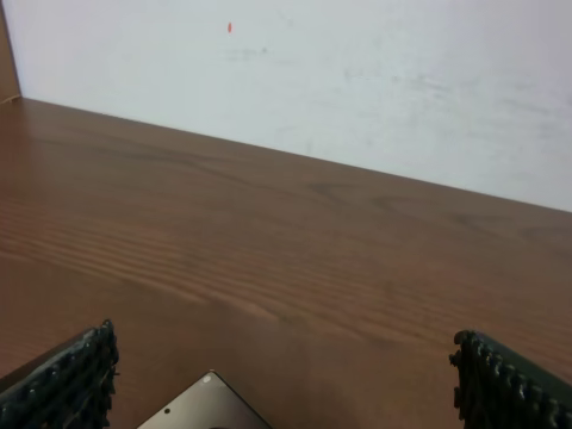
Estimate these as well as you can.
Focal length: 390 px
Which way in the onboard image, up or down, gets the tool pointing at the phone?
down
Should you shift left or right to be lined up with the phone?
left
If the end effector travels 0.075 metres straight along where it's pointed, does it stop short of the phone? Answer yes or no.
Yes
